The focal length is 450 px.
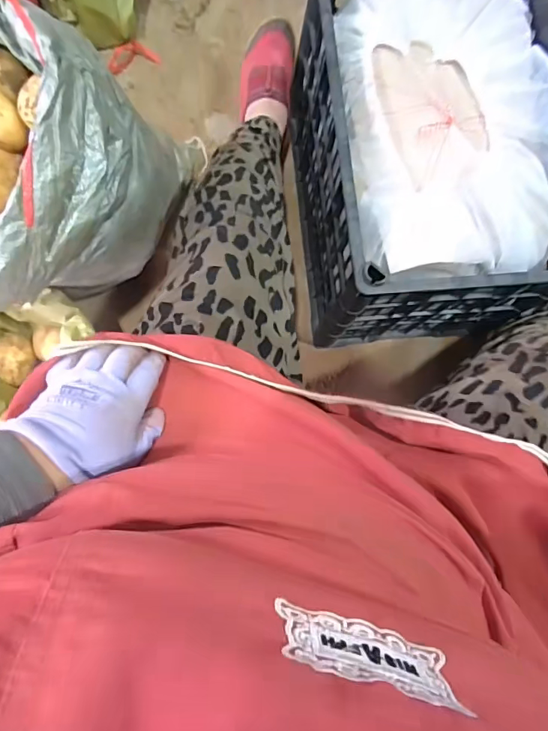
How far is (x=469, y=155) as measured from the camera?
23.59 inches

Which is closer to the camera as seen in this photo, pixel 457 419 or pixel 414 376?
pixel 457 419

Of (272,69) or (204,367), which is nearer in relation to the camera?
(204,367)

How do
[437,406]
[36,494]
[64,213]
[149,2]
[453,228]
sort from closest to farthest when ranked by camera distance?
[36,494] < [64,213] < [437,406] < [453,228] < [149,2]

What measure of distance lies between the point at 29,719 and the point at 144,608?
38mm

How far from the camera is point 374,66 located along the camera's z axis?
2.051 ft

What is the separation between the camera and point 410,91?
622mm

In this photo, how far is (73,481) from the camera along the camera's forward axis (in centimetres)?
31.0

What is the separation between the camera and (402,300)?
62.4cm

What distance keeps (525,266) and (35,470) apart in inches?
25.02

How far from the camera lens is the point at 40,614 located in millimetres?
132

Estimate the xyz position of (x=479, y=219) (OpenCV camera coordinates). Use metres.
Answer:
(0.254, -0.178, 0.579)

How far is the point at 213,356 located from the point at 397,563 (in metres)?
0.24

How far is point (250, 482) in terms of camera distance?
0.29 m

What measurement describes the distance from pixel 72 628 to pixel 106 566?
0.03m

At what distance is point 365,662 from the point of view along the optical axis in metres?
0.13

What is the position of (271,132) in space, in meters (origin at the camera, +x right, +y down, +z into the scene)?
(-0.005, -0.362, 0.733)

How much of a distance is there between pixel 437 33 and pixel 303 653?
30.50 inches

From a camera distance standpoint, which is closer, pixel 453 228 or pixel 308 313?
pixel 453 228

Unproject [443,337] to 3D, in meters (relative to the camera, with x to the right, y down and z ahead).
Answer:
(0.310, -0.047, 0.834)

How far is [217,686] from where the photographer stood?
0.11 m

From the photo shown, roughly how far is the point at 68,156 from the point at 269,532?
0.41 m

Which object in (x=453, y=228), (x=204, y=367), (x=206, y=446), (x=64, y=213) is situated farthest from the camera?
(x=453, y=228)
